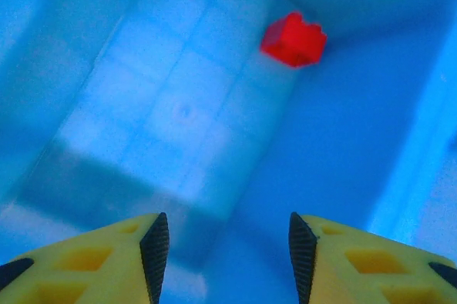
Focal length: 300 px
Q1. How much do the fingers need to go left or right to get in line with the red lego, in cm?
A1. For the fingers to line up with the red lego, the hand should shift 4.1 centimeters right.

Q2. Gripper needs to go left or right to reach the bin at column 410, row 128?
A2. With respect to the fingers, the bin is located on the right.

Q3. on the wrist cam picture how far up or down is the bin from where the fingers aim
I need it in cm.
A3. Relative to where the jaws point in the wrist view, the bin is 1.4 centimeters up.

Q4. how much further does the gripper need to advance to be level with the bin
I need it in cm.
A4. In the gripper's forward direction, the gap from the tips to the bin measures 4.1 centimeters.

